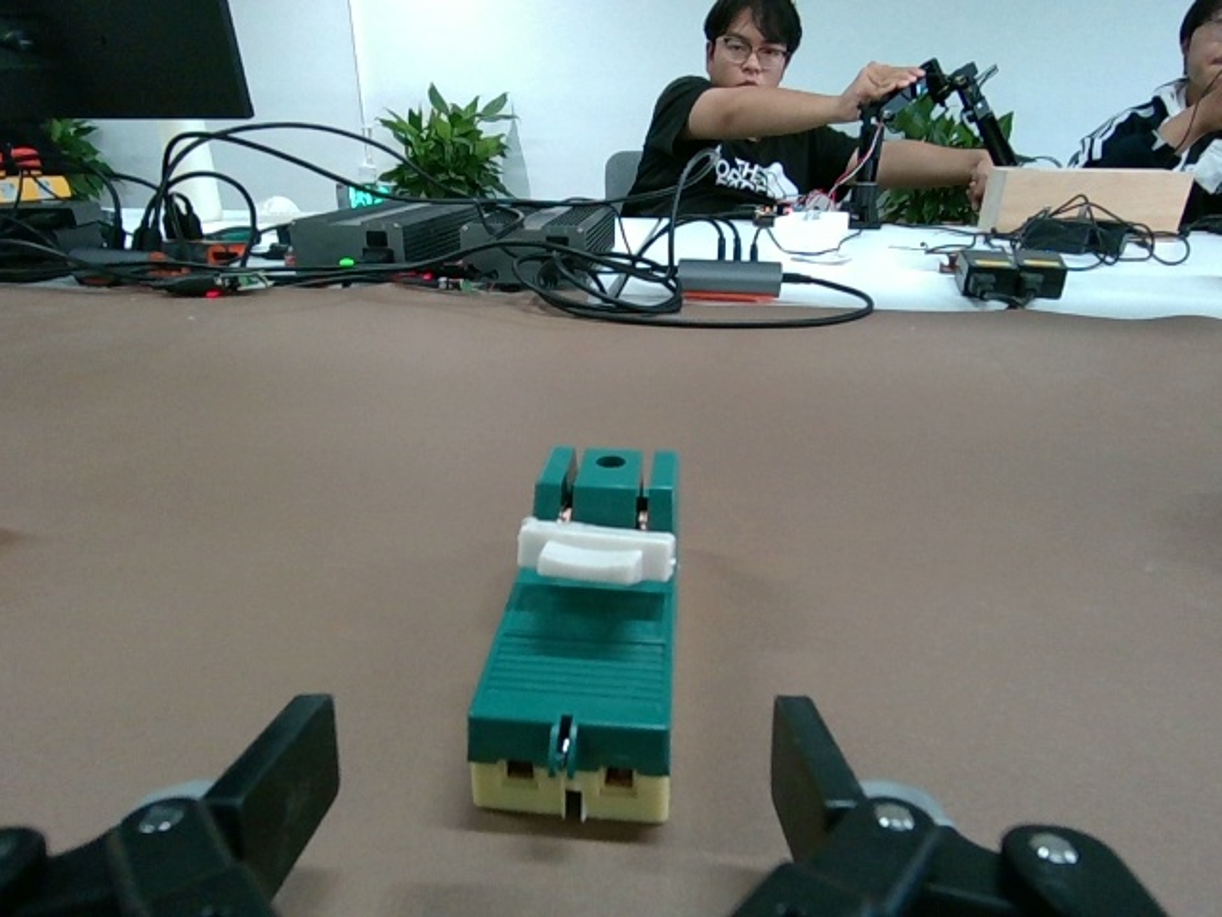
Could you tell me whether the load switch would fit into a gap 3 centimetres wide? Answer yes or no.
No

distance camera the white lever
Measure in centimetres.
17.4

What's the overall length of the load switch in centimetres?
9.6

